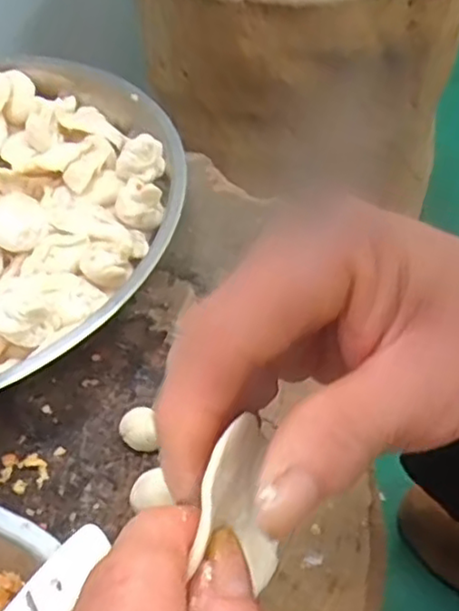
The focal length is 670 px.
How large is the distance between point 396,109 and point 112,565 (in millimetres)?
558

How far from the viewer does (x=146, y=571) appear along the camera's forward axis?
122 mm

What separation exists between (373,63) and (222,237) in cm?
24.9

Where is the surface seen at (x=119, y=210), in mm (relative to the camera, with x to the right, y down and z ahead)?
(-59, -51, 366)

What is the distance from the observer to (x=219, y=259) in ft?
1.242

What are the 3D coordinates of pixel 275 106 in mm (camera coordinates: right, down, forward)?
(39, -167, 574)

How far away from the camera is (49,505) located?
29.1cm

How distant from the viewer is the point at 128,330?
0.351m

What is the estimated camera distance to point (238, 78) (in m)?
0.561

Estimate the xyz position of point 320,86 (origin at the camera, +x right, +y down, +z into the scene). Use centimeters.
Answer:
(7.4, -17.8, 55.6)

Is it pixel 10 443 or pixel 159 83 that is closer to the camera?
pixel 10 443

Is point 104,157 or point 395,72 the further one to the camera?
point 395,72

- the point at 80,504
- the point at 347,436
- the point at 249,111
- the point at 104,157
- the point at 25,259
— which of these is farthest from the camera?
the point at 249,111

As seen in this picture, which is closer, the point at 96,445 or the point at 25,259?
the point at 96,445

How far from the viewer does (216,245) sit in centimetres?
38.6

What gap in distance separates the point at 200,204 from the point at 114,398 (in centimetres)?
14.0

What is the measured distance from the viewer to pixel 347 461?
0.142m

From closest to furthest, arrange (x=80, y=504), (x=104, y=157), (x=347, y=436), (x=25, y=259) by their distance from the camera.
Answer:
(x=347, y=436) < (x=80, y=504) < (x=25, y=259) < (x=104, y=157)

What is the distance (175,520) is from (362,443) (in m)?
0.043

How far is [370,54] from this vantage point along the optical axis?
1.761 feet

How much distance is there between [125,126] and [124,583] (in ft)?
1.173

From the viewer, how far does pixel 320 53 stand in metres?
0.527

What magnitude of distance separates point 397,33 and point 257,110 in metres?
0.127
